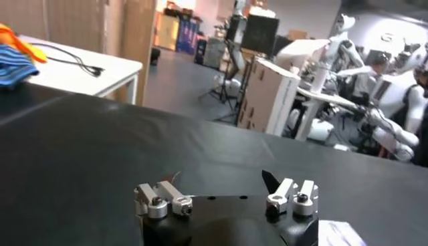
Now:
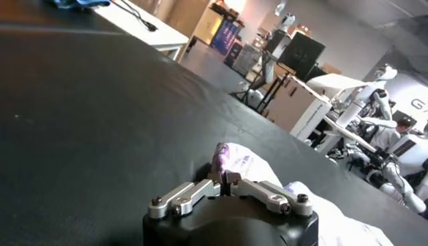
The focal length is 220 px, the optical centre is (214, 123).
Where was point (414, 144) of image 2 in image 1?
[390, 83]
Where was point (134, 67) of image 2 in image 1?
[78, 134]
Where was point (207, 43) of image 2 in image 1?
[172, 49]
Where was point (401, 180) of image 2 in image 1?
[387, 122]
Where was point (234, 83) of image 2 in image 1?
[209, 79]
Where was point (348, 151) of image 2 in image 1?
[334, 110]
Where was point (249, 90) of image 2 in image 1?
[225, 82]
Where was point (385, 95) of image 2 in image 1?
[351, 44]
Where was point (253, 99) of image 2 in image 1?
[232, 89]
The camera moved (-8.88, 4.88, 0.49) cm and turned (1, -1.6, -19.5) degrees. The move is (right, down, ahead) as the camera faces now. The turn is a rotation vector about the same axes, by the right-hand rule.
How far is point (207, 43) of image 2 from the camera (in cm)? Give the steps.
In image 1: (172, 49)
Lens distortion: small
With the camera's turn undone = (172, 49) rotated by (-1, 1.6, 19.5) degrees = (205, 45)
Parallax in x = 205 - 207 = -2 px, too small to triangulate
Estimated depth ~ 685.5 cm
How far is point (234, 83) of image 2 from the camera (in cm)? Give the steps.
In image 1: (209, 79)
Lens distortion: small
With the camera's turn undone = (209, 79) rotated by (-1, 1.6, 19.5) degrees = (229, 85)
Parallax in x = 229 - 234 = -5 px, too small to triangulate
Estimated depth ~ 505.3 cm
